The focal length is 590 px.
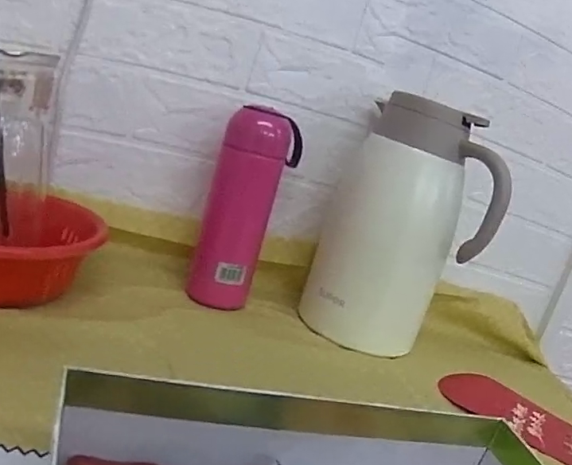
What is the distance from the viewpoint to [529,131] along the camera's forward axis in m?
0.687

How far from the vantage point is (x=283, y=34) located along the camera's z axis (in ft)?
1.950

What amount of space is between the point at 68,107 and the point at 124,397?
383 millimetres

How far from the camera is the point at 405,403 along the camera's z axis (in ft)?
1.651

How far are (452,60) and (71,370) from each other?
1.776 feet

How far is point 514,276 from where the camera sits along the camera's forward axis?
2.441ft

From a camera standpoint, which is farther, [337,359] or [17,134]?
[337,359]

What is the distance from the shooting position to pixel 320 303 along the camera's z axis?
1.950 ft

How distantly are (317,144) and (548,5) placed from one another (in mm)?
344

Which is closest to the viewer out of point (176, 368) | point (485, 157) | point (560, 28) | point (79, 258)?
point (176, 368)

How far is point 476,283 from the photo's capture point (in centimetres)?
73.4

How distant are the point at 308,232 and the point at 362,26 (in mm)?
236

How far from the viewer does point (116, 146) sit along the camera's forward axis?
0.590 m

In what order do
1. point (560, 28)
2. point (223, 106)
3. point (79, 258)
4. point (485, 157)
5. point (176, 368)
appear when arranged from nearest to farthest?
point (176, 368) < point (79, 258) < point (485, 157) < point (223, 106) < point (560, 28)

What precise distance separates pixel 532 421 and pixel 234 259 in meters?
0.335

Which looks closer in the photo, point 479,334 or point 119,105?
point 119,105

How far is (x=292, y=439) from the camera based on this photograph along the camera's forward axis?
31.6 centimetres

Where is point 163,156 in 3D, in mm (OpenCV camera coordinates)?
(-125, -81, 605)

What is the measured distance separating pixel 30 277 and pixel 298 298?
0.303 metres

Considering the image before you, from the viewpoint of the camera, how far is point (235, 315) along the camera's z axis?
578 millimetres

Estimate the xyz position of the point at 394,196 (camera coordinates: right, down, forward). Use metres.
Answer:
(0.102, -0.036, 0.558)

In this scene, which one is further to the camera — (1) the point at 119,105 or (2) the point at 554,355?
(2) the point at 554,355

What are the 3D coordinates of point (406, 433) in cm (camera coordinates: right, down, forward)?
(7.4, 11.9, 33.7)
